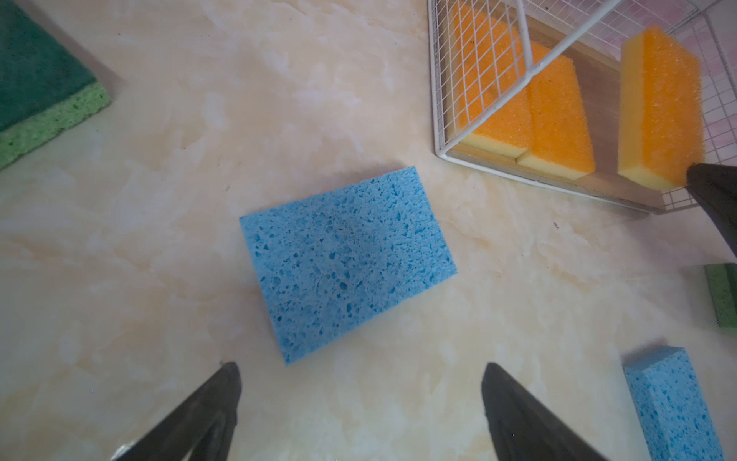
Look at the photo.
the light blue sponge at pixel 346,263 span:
11.8 cm
